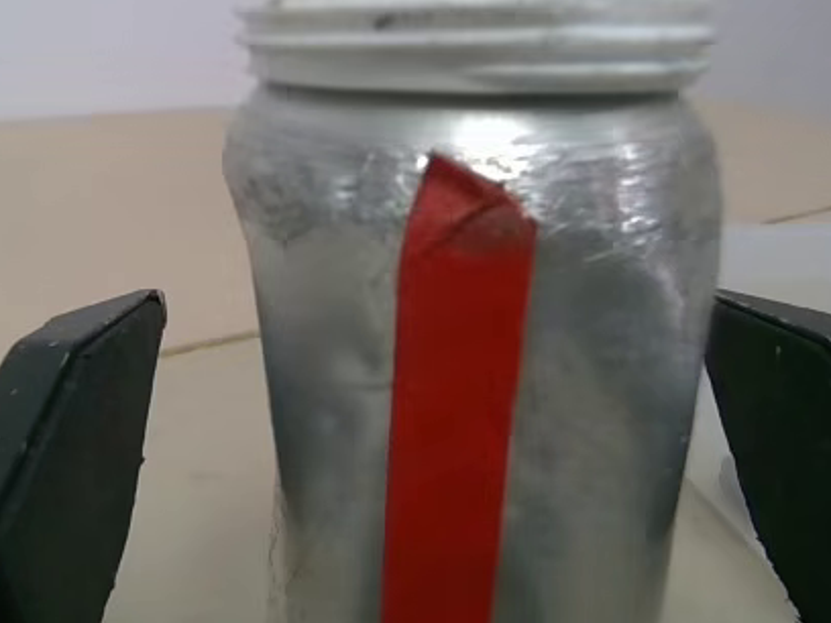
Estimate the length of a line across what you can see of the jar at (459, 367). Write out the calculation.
True span ≈ 3.8 cm
Edge pixels: (265, 367), (697, 367)
Span in the image = 697 - 265 = 432 px
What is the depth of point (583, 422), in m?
0.07
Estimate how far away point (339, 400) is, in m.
0.07
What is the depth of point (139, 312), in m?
0.09
